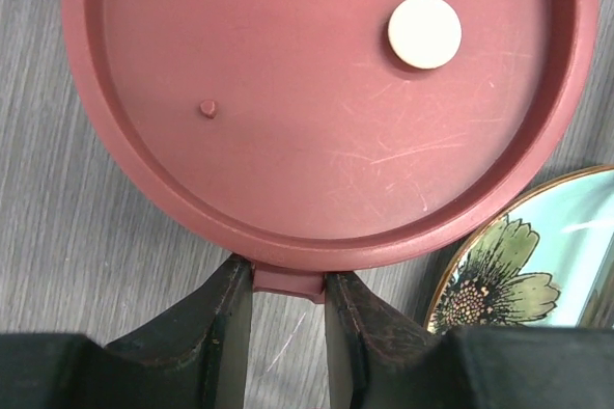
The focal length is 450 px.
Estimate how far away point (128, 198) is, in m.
0.22
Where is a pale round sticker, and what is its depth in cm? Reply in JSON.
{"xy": [423, 32], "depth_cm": 12.2}
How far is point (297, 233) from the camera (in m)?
0.13
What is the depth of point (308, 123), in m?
0.12
